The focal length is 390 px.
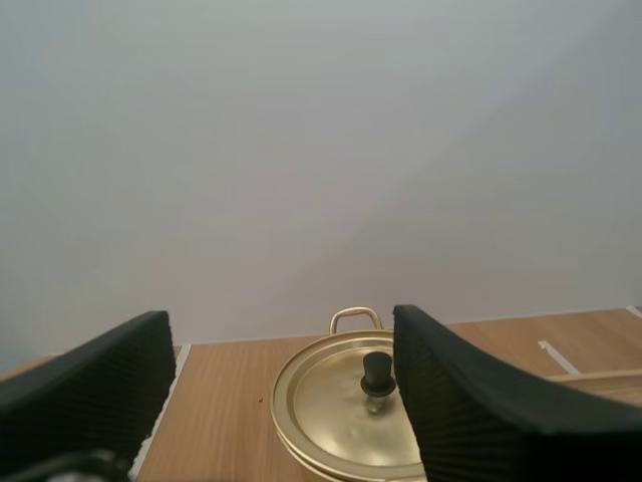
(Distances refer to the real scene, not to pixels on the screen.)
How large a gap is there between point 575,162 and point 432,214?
0.189 m

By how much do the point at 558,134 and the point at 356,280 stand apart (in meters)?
0.303

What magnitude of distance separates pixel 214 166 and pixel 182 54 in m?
0.118

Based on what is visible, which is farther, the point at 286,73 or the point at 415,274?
the point at 415,274

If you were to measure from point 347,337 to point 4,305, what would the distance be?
0.431m

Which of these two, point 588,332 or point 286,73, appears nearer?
point 286,73

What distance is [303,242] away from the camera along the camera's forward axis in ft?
1.574

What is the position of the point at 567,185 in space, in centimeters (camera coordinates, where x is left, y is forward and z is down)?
(-30.2, 48.8, -6.9)

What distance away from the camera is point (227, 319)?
505 millimetres

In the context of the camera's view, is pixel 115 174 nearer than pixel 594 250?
Yes

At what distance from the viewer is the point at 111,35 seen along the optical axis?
15.42 inches

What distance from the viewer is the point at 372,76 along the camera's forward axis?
425 mm

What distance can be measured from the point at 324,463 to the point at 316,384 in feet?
0.281

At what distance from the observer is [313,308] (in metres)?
0.510

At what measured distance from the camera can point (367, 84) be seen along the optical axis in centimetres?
42.7

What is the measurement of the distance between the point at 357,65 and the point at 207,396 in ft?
1.333

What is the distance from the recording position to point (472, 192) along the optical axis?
1.570 feet

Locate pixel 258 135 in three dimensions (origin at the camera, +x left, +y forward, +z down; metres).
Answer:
(0.078, 0.433, -0.117)

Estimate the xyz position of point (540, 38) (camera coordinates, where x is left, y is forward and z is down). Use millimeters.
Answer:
(-236, 430, -225)

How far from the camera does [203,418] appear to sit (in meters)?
0.413

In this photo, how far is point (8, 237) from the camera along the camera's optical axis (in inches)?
17.85
